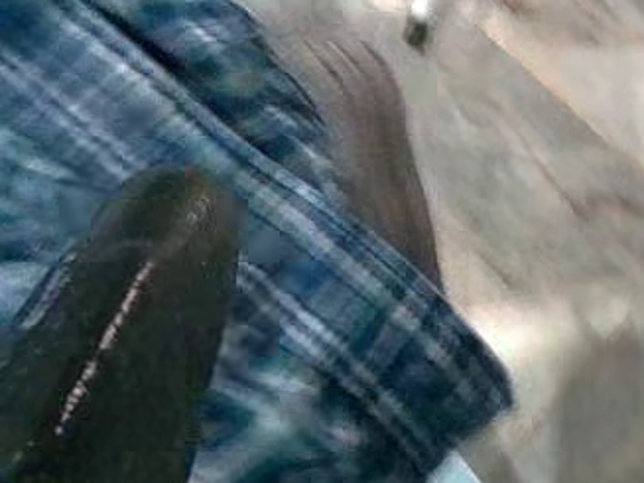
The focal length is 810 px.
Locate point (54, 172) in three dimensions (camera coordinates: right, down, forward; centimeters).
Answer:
(-5.6, -1.5, 17.7)

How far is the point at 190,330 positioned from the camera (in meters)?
0.086

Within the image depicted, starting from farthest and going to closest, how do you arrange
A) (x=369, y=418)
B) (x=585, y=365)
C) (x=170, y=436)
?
(x=585, y=365)
(x=369, y=418)
(x=170, y=436)

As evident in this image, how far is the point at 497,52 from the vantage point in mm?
910

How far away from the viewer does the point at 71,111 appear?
178 mm

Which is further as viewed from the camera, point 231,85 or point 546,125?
point 546,125

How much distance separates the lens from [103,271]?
7.6cm

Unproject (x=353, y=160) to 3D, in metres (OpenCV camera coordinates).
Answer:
(0.009, -0.022, 0.216)

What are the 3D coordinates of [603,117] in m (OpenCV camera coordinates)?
(0.311, -0.136, 0.841)

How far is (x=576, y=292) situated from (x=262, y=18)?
0.631m

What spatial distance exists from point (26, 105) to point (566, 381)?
652mm

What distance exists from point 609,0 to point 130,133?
2.846ft

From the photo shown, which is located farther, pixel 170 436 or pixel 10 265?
pixel 10 265

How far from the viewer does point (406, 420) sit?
16.5 centimetres

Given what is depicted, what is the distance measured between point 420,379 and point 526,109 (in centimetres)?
75.6

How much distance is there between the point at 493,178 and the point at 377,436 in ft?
2.334

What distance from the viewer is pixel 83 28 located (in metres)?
0.182

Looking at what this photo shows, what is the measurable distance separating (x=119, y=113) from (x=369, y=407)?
8.1cm

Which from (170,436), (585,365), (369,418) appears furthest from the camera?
(585,365)

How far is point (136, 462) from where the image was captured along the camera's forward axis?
0.075 meters

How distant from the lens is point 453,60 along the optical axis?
36.23 inches

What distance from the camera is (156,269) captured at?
7.8cm

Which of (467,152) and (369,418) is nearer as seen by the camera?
(369,418)
